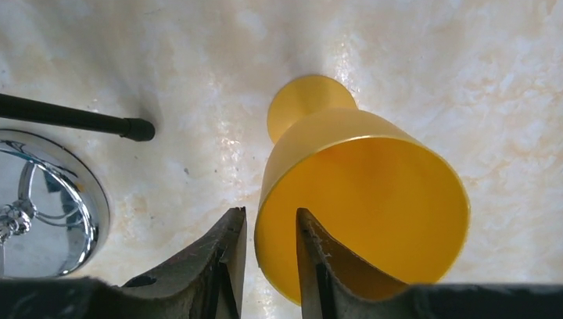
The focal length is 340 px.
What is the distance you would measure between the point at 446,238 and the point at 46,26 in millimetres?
297

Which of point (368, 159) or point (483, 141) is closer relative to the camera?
point (368, 159)

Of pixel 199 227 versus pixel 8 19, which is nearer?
pixel 8 19

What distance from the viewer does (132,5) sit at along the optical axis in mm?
245

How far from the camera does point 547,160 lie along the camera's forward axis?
305 millimetres

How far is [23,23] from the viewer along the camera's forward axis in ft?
0.81

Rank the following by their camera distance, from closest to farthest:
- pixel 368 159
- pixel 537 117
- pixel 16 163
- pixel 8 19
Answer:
pixel 368 159 < pixel 8 19 < pixel 16 163 < pixel 537 117

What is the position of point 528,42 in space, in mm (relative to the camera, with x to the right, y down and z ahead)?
(193, -92, 265)

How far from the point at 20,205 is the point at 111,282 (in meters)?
0.12

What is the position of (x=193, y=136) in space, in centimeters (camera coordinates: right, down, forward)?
(-7.4, -1.9, 28.5)

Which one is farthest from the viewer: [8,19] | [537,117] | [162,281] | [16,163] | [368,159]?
[537,117]

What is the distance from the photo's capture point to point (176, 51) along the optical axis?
25.9 cm

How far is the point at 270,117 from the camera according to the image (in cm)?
28.0

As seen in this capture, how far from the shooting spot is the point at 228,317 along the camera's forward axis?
9.4 cm

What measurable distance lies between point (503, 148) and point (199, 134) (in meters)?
0.27

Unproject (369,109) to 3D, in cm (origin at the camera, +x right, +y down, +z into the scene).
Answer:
(7.3, -4.2, 28.1)

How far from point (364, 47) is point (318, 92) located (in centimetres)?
4.9

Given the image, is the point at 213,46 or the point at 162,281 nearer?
the point at 162,281

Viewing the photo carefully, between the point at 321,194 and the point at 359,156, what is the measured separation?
0.03 metres

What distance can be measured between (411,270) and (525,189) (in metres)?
0.24

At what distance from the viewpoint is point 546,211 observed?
1.067 ft

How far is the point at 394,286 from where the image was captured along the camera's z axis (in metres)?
0.07

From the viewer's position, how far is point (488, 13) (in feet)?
0.84
